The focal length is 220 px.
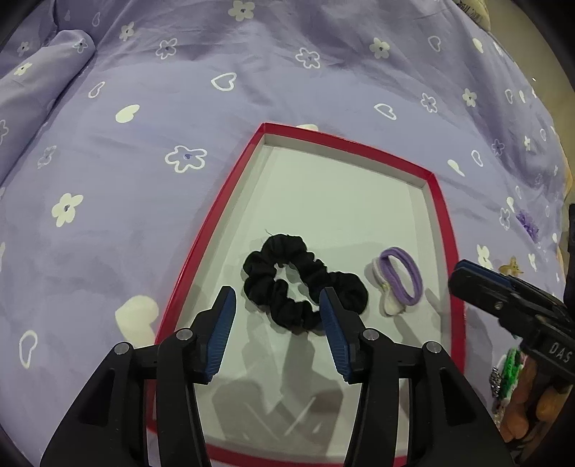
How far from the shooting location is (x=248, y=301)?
0.484 feet

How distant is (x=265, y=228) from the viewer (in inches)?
7.08

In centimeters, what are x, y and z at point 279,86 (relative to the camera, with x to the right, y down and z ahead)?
(0.3, -20.5, 25.3)

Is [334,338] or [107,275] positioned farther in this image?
[107,275]

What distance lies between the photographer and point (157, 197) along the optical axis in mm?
171

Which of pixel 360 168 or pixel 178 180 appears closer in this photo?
pixel 178 180

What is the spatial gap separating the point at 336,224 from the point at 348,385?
0.432ft

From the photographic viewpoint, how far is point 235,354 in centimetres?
12.8

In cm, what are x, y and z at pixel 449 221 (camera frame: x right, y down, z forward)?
(17.1, -1.5, 17.3)

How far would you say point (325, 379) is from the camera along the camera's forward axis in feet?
0.407

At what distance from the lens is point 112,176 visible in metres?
0.172

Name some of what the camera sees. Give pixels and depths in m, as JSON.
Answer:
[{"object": "ruffled black fabric scrunchie", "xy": [302, 284], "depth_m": 0.157}, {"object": "shallow red-rimmed box", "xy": [212, 222], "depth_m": 0.156}]

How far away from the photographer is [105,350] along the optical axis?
10.6 cm

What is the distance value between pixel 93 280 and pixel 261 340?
139 mm

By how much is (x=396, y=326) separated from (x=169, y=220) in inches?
7.84

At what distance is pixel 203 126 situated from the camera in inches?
8.62

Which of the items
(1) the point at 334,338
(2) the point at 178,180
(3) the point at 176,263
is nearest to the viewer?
(1) the point at 334,338

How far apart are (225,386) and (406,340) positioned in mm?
137
